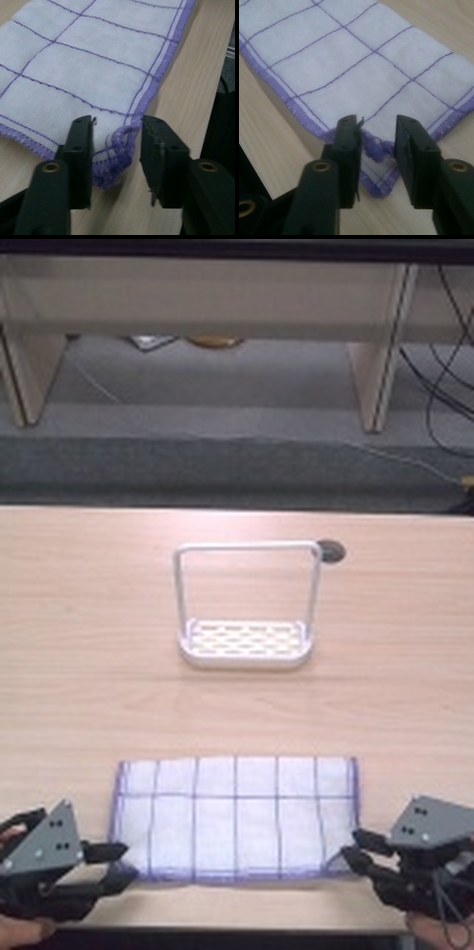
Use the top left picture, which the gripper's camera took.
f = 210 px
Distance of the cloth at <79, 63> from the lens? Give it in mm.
About 158 mm from the camera.
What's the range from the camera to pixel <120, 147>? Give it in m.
Approximately 0.099 m.
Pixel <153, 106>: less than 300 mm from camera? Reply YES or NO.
YES
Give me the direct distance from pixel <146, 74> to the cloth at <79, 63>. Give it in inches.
That's roughly 2.0 in.
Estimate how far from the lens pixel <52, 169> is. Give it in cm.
The depth is 6.7 cm.
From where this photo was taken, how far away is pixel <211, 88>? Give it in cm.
Somewhere near 17.0 cm.
